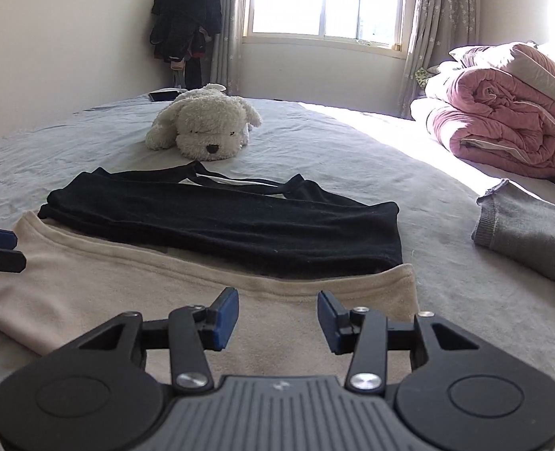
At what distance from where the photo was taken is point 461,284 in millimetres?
234

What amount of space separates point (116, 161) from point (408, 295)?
486 millimetres

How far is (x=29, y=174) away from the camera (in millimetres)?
392

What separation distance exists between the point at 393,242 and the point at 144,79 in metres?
2.556

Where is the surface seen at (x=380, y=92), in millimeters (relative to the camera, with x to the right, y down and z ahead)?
(842, -1088, 2148)

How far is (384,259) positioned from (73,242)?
0.277 meters

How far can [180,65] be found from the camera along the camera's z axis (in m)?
2.186

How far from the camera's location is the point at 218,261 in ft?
0.782

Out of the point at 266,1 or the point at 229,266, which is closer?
the point at 229,266

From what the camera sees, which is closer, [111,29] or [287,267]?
[287,267]

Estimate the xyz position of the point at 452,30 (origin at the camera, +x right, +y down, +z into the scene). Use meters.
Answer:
(1.375, -1.534, 1.658)

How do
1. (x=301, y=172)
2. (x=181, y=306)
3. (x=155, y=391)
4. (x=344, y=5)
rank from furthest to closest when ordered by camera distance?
1. (x=344, y=5)
2. (x=301, y=172)
3. (x=181, y=306)
4. (x=155, y=391)

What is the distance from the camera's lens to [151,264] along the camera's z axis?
221mm

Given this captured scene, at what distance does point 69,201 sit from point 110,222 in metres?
0.084

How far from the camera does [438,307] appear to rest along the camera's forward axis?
0.204 meters

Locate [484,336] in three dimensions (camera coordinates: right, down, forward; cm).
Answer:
(15.9, 8.6, 17.5)

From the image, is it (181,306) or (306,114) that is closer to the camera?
(181,306)

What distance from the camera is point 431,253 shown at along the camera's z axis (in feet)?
0.916

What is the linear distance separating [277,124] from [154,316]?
0.720m

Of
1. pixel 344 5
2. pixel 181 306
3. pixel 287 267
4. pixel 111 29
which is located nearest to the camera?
pixel 181 306

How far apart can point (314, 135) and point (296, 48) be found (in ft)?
6.444

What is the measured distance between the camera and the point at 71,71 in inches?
55.45

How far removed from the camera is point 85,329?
15.6 cm
